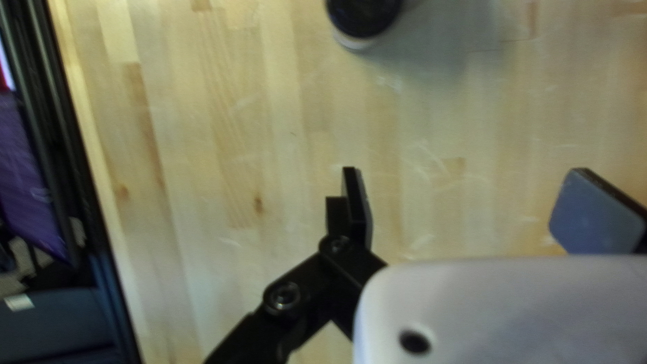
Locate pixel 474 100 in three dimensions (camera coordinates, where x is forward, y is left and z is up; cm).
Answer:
(30.5, -13.6, 6.5)

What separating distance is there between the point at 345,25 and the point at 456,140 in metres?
0.17

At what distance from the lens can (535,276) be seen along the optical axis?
0.09 metres

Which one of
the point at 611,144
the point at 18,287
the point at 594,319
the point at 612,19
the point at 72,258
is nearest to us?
the point at 594,319

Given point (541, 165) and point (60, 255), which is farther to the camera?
point (60, 255)

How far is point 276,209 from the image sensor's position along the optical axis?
34.4 centimetres

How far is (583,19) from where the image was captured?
11.13 inches

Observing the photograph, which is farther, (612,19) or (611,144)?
(611,144)

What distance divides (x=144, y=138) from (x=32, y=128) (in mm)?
99

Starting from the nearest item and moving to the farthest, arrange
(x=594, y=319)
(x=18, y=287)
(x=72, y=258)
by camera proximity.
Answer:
(x=594, y=319)
(x=72, y=258)
(x=18, y=287)

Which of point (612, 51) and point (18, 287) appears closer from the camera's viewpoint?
point (612, 51)

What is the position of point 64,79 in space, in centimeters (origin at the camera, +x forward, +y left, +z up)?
(32.6, 23.3, 9.0)

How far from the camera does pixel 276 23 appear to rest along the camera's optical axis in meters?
0.30

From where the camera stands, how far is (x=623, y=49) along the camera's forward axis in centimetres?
28.6

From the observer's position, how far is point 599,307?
74 millimetres

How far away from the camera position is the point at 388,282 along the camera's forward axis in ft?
0.29

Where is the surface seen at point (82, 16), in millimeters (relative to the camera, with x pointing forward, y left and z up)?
(310, 205, 140)

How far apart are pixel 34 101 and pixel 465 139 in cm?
38.9

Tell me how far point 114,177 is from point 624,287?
38.0 cm

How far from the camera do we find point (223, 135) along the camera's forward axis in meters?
0.33

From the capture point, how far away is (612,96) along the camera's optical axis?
29.6 centimetres

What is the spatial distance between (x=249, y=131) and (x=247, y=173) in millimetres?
40

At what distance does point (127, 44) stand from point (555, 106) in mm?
375
